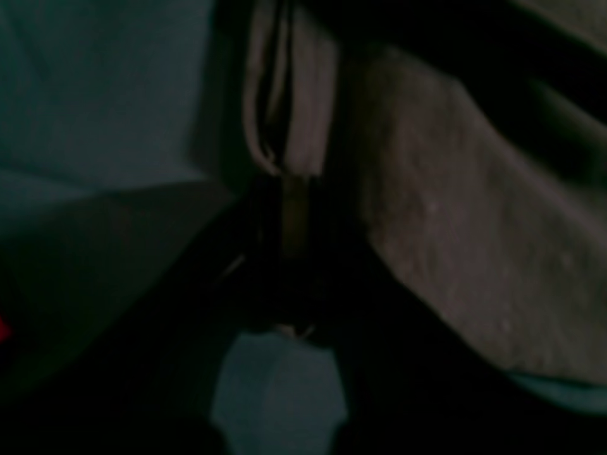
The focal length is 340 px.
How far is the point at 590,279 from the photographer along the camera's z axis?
0.439ft

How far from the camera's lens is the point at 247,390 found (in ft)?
0.377

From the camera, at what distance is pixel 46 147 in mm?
105

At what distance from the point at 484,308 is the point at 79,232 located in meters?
0.141

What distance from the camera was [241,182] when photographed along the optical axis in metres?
0.115

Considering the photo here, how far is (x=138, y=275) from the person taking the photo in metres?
0.111

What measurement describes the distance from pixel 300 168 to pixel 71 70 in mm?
80

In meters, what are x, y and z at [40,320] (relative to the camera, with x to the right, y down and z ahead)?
(-0.085, 0.030, 0.106)

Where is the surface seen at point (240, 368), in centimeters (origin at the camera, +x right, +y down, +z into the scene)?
(-2.1, 4.8, 11.4)

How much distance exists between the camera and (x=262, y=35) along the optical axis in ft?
0.373

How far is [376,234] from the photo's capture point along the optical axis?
0.390ft

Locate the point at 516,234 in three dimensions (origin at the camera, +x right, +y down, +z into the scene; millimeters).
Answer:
(79, 3, 131)

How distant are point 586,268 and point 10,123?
208 millimetres

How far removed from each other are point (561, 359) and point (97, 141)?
0.595 ft

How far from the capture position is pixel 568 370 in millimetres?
131

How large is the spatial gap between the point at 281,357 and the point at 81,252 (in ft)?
0.245

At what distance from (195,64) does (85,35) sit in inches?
1.39

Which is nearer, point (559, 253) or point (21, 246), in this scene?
point (21, 246)

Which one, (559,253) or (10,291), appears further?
(559,253)

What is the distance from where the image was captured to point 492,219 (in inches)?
5.11
